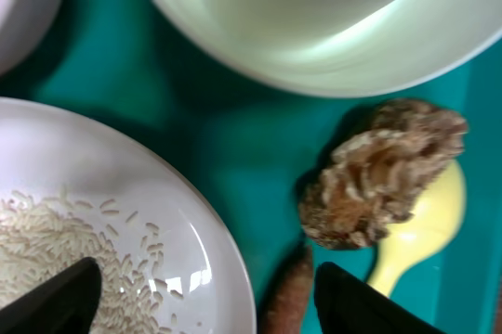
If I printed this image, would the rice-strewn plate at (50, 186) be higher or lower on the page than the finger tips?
Higher
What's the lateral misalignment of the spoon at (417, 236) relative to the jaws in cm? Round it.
Right by 9 cm
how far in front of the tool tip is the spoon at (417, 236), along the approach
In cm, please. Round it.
3 cm
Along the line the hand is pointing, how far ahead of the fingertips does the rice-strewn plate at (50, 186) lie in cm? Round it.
3 cm
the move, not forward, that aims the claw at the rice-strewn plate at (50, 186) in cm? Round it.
Left by 6 cm, up by 1 cm
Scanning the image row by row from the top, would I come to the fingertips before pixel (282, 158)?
No
